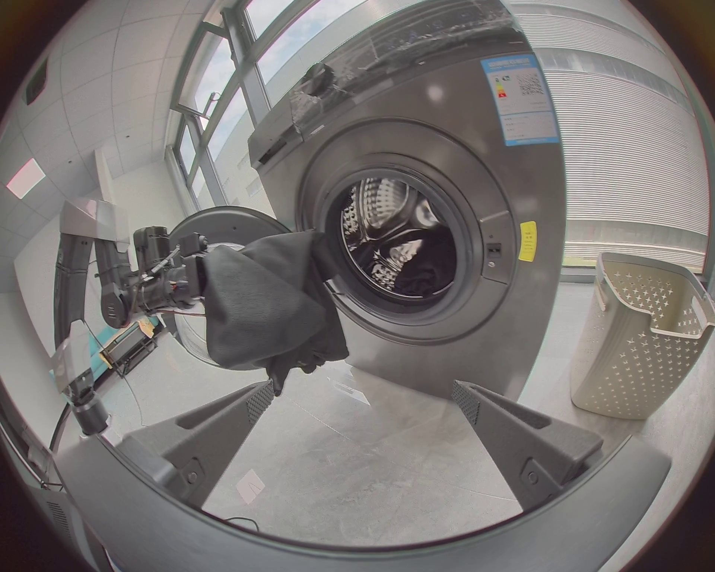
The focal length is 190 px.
3D distance between the surface at (402, 285) and the surface at (507, 358): 29.5cm
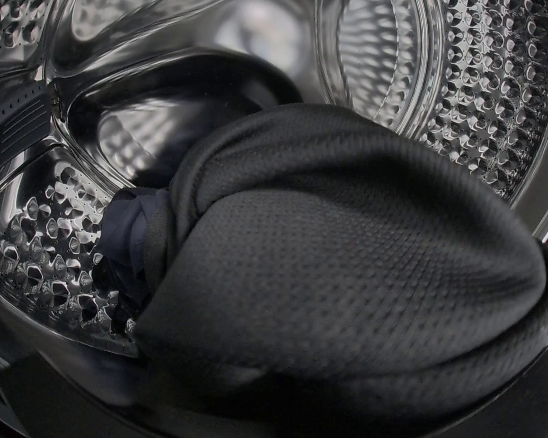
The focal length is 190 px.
3D distance between the surface at (124, 145) and the surface at (432, 114): 40.0cm
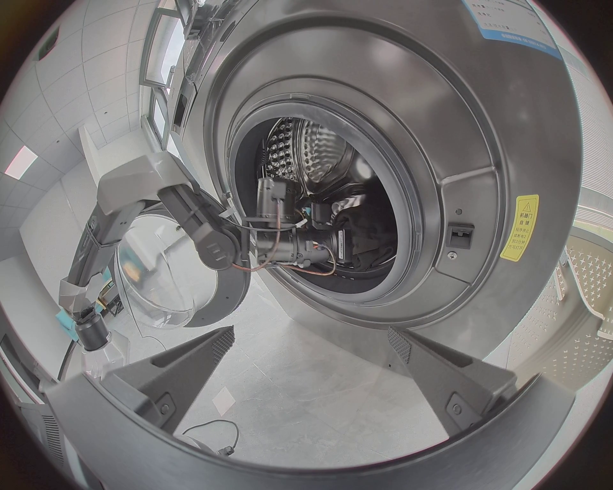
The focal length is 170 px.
3D distance between the surface at (170, 201) and the surface at (197, 275): 19.7cm
